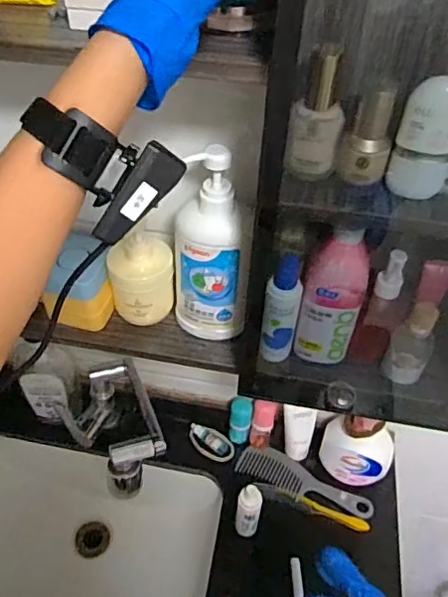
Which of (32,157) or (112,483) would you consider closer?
(32,157)

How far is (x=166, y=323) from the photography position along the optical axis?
0.699 metres

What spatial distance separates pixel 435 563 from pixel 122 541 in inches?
28.82

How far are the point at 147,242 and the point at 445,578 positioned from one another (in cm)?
108.2

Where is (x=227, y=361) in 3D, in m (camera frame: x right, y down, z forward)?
(0.004, 0.076, 0.677)

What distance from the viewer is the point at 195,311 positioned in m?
0.645

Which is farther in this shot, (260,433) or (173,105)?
(260,433)

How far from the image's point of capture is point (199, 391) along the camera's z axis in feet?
3.012

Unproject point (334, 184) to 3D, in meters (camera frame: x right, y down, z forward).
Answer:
(0.099, -0.104, 0.507)

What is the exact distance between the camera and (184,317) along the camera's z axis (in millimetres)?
676

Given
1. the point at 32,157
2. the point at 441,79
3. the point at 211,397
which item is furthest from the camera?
the point at 211,397

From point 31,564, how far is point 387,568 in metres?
0.559

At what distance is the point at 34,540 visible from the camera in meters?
0.919

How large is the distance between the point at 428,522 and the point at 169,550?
0.641 meters

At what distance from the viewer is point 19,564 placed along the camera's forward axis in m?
0.895

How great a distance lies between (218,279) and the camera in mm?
606

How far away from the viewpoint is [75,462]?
0.983 m

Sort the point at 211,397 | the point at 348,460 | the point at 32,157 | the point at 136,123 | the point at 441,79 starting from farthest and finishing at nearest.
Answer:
the point at 211,397, the point at 348,460, the point at 136,123, the point at 441,79, the point at 32,157

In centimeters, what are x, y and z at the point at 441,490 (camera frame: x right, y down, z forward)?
(47.5, 42.0, 125.2)

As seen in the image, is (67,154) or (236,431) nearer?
(67,154)

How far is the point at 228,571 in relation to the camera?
78.0 cm

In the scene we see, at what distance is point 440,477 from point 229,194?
973 mm

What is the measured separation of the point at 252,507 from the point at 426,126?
54.8 cm
